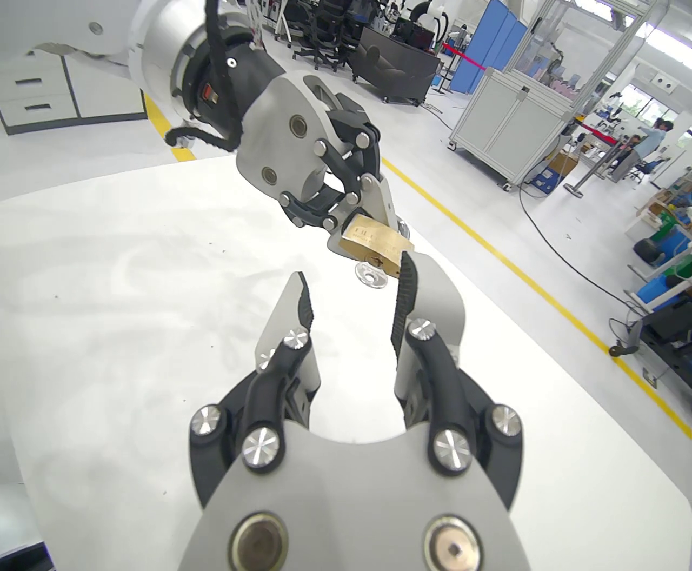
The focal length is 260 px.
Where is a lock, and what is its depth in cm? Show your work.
Pixel: (373, 241)
Opposite edges: (369, 260), (386, 225)
Size in pixels = √((386 - 369)² + (260 - 225)²) = 39 px
True size ≈ 2.5 cm
Depth = focal length × true size / size in pixels = 260 × 2.5 / 39 = 16.7 cm
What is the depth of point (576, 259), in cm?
225.0
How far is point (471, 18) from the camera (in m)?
5.509
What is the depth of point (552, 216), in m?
2.707
